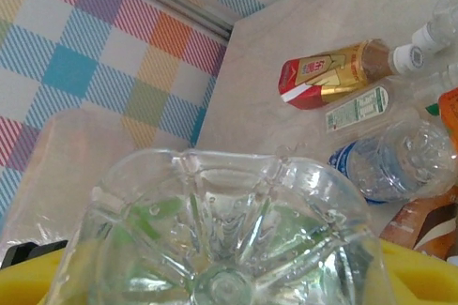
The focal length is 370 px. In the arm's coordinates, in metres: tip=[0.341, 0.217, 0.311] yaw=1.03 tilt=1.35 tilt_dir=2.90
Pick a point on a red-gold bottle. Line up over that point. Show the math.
Red-gold bottle: pixel (333, 73)
Going straight down, the gripper lands: right of the picture
Gap right in the picture ≈ -0.073 m
Gap up in the picture ≈ 0.293 m
Picture right, in the arm's axes = (cos(yaw), sin(yaw)) = (cos(1.03), sin(1.03)) = (0.515, 0.857)
Picture up, in the arm's axes = (-sin(yaw), cos(yaw)) = (-0.857, 0.515)
Move = gap right · picture right + gap up · picture up = -0.073 · (0.515, 0.857) + 0.293 · (-0.857, 0.515) = (-0.289, 0.088) m
Target = tip + move = (0.341, 0.217) + (-0.289, 0.088) = (0.052, 0.305) m
Length of the move = √((-0.289)² + 0.088²) = 0.302 m
Lined up to begin with (within 0.02 m)? 0.302 ≥ 0.02, so no
